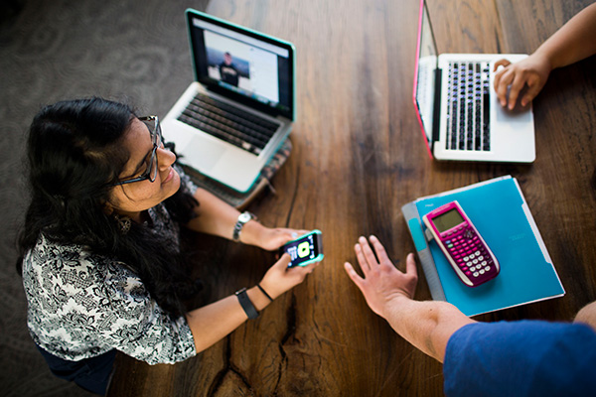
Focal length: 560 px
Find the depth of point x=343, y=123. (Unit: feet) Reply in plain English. The distance from the camera to point x=343, y=123 comes out to 5.0ft.
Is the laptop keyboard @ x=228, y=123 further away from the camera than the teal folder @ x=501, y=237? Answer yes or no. Yes.
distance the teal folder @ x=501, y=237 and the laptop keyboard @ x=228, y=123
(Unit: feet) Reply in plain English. The 3D distance between the teal folder @ x=501, y=237 and the laptop keyboard @ x=228, y=123 comes to 2.5ft.
